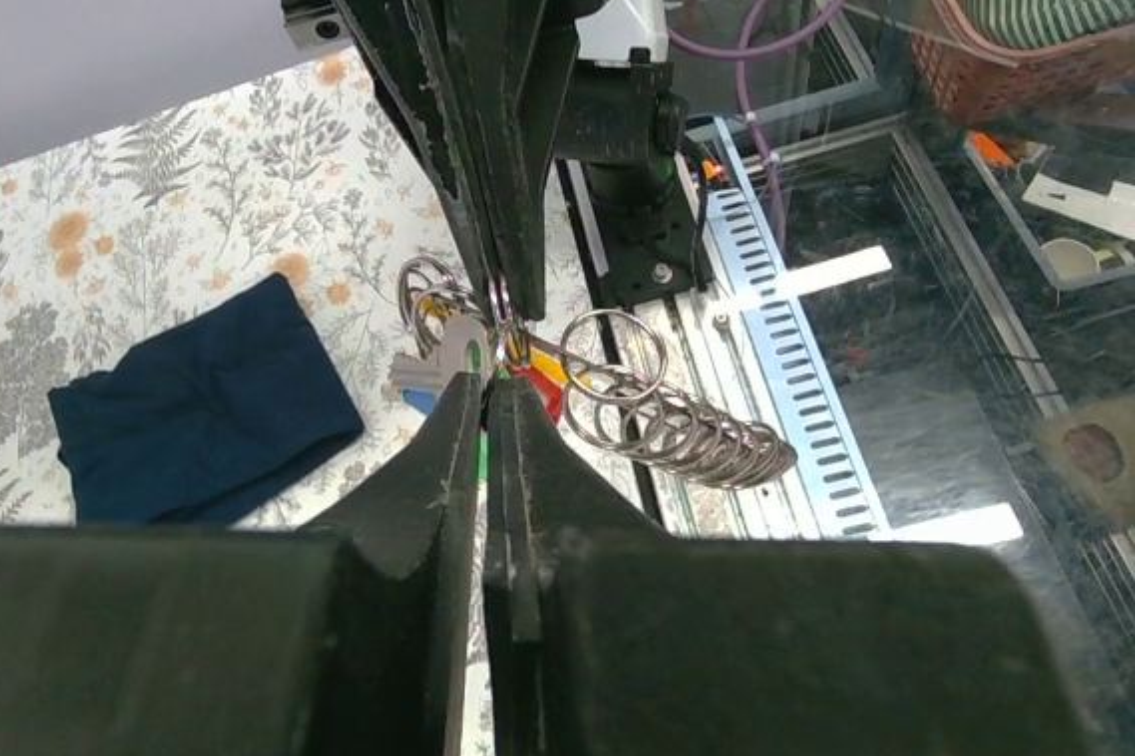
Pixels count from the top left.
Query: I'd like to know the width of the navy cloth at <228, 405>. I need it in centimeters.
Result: 21.3 cm or so.
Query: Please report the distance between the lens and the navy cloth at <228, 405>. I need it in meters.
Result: It's roughly 0.575 m from the lens.
